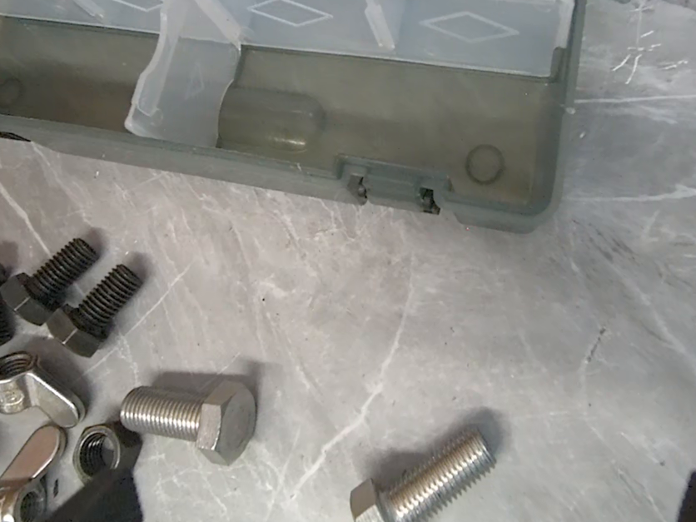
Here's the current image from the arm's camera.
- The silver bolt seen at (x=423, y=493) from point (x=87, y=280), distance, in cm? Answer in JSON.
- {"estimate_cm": 16.9}
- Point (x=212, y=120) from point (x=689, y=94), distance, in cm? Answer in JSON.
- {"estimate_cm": 19.9}
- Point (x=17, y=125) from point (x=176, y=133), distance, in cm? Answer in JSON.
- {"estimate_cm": 6.1}
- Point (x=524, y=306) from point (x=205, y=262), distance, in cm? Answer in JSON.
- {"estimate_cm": 13.5}
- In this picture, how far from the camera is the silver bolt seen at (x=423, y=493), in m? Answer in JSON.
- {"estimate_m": 0.200}
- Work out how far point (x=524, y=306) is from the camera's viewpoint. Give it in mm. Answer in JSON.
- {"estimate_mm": 212}
